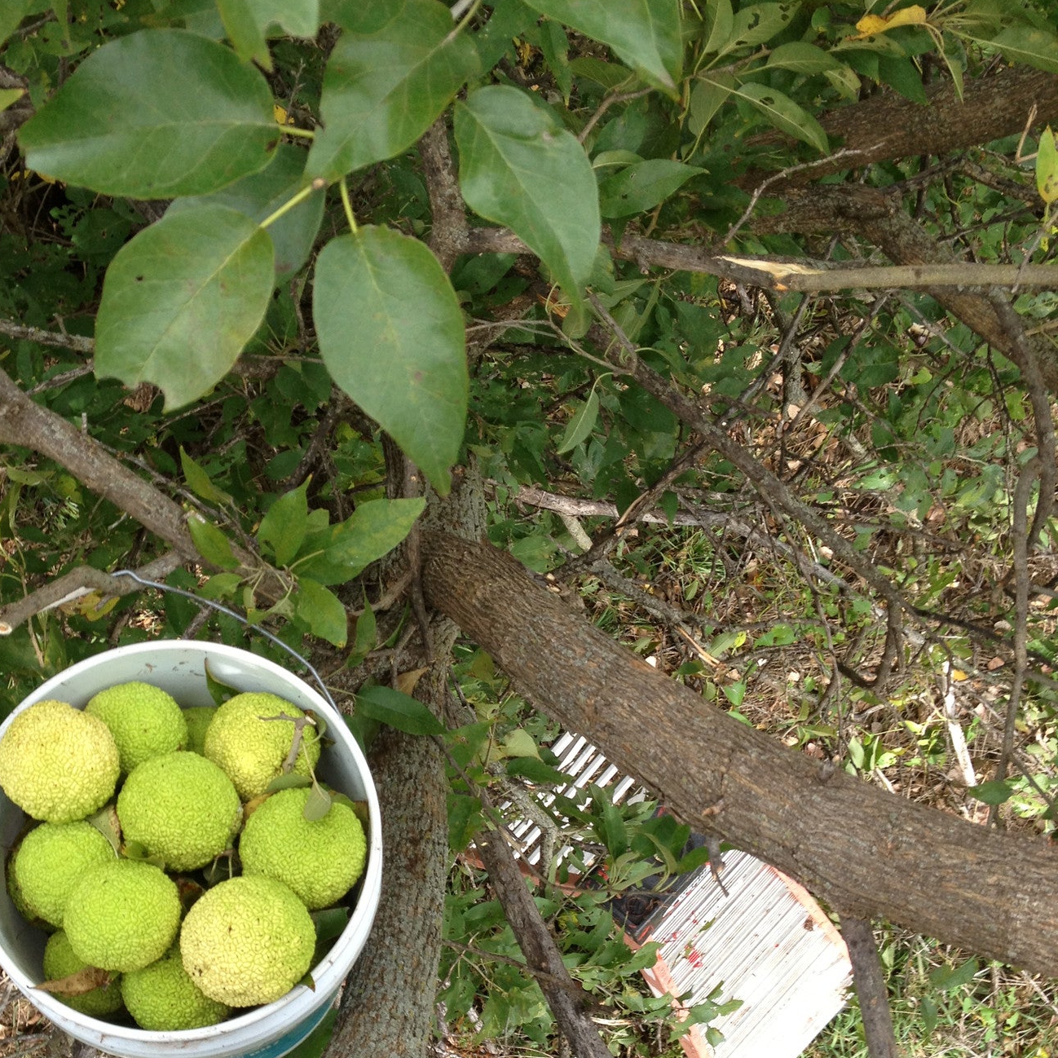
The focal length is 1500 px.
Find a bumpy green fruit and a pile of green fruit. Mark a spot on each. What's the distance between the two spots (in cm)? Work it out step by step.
Bumpy green fruit: at (247, 941), depth ≈ 96.9 cm
Pile of green fruit: at (174, 848), depth ≈ 103.5 cm
Difference in the image plane ≈ 8.0 cm
Depth difference = 103.5 - 96.9 = 6.6 cm
Distance = √(difference in the image plane² + depth difference²) = √(8.0² + 6.6²) = 10.4 cm
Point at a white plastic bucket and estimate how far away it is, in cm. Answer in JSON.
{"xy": [28, 941], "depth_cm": 110.5}
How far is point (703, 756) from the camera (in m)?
1.004
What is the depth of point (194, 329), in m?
0.717
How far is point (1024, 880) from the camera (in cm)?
88.6
